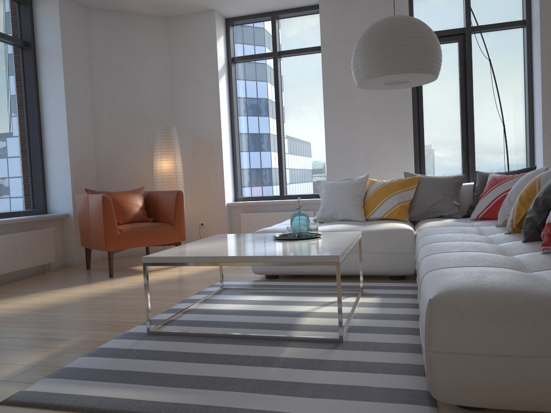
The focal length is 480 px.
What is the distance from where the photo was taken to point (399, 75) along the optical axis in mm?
3037

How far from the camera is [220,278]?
12.0 ft

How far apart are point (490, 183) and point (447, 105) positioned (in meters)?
2.03

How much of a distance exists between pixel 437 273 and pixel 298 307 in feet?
4.25

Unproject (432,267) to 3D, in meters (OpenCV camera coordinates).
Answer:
(0.69, 0.27, 2.09)

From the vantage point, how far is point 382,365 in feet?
6.69

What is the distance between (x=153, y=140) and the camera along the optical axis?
237 inches

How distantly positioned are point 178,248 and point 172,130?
3020 millimetres

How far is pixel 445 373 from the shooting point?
61.5 inches

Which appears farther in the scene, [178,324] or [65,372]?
[178,324]

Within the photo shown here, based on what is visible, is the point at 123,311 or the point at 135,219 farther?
the point at 135,219

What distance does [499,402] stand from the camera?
60.4 inches

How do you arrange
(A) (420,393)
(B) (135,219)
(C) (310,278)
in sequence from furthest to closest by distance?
(B) (135,219) > (C) (310,278) > (A) (420,393)

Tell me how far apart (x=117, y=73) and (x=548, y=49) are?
4823 mm

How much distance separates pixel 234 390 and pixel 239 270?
271cm

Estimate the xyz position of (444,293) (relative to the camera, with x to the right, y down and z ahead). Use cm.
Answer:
(56, 29, 160)

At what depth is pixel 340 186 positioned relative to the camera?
4.50 metres

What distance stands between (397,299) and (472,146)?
3.08 meters

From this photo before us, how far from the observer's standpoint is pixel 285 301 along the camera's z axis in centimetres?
321

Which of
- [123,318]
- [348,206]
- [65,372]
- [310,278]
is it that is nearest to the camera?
[65,372]

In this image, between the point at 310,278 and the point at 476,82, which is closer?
the point at 310,278

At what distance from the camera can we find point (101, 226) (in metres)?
4.46

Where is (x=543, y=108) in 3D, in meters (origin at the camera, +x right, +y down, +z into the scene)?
(2.80, -1.03, 4.99)
